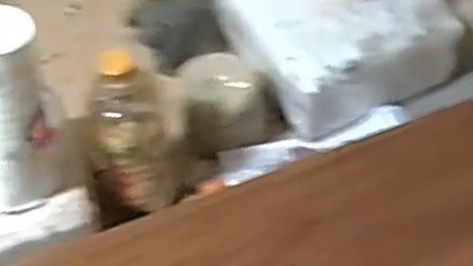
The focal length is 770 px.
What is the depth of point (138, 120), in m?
0.70
